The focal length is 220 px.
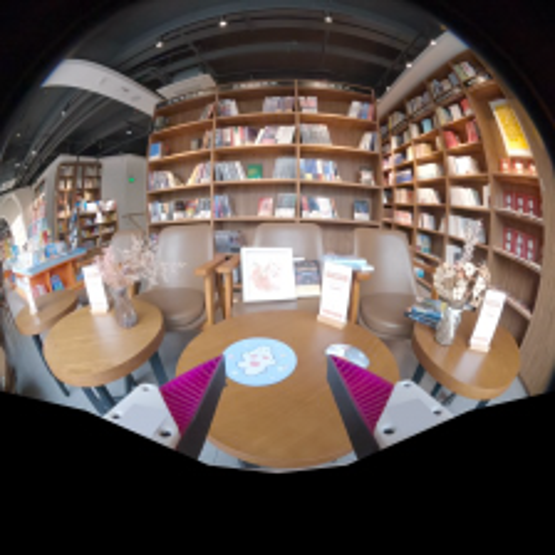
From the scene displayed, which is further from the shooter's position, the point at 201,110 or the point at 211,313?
the point at 201,110

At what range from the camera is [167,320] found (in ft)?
3.093

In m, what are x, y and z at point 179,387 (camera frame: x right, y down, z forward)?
(-0.055, 0.062, 0.101)

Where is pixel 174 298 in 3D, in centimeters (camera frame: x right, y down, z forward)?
(-60.2, 12.9, 116.8)

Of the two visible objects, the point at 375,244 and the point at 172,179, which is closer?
the point at 375,244

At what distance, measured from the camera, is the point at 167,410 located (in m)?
0.076

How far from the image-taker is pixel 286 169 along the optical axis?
76.23 inches

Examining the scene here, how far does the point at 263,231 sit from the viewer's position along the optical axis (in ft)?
4.425

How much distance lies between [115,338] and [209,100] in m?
2.353

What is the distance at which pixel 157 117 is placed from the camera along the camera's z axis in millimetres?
1630

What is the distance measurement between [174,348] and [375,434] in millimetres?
1572

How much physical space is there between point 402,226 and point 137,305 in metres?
3.919

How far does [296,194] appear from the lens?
2.022m

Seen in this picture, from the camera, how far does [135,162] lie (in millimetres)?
4417

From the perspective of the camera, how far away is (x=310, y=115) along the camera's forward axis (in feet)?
5.458

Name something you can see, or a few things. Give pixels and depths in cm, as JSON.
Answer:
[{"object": "round wooden table", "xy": [286, 335], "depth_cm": 67.4}]

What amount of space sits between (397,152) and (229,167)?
2975 mm

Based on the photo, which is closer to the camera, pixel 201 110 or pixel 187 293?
pixel 187 293
